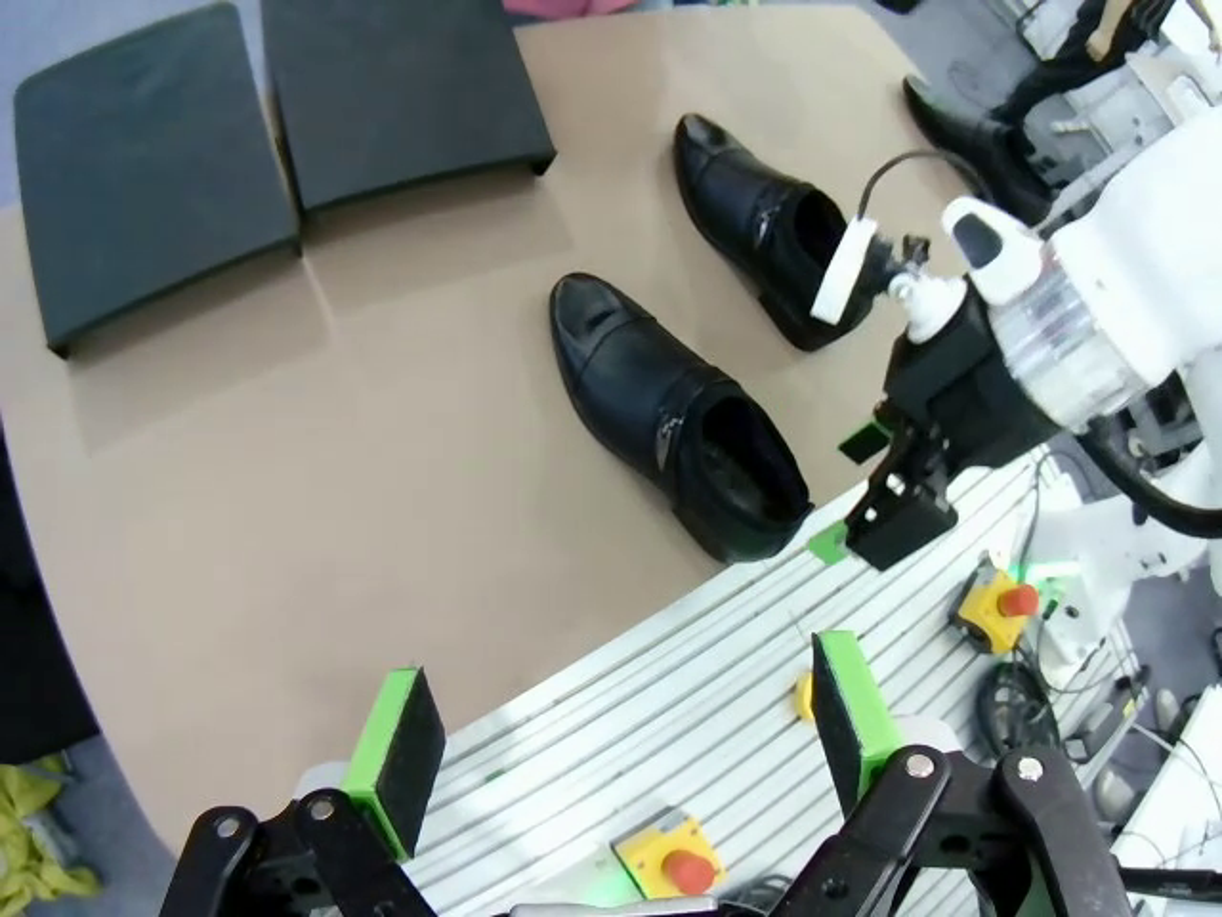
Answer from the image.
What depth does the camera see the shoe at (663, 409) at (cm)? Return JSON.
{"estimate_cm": 49.3}

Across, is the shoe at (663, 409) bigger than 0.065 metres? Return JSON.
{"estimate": true}

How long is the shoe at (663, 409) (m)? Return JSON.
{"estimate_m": 0.266}

